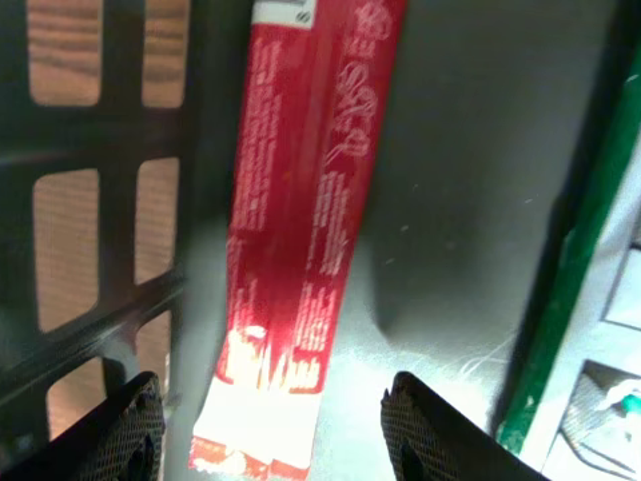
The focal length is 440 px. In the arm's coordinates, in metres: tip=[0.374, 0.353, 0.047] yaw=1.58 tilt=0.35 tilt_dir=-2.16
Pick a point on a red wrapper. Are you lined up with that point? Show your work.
Red wrapper: at (323, 40)
Where the gripper would land: (286, 358)
Gap right in the picture ≈ 0.007 m
Gap up in the picture ≈ 0.075 m
Picture right, in the arm's axes = (cos(yaw), sin(yaw)) = (cos(1.58), sin(1.58)) = (-0.009, 1.000)
Picture up, in the arm's axes = (-sin(yaw), cos(yaw)) = (-1.000, -0.009)
Move = gap right * picture right + gap up * picture up = 0.007 * (-0.009, 1.000) + 0.075 * (-1.000, -0.009) = (-0.075, 0.006) m
Goal = tip + move = (0.374, 0.353) + (-0.075, 0.006) = (0.299, 0.359) m
Distance to move = sqrt((-0.075)^2 + 0.006^2) = 0.075 m
Lined up (within 0.02 m)? 0.075 >= 0.02, so no
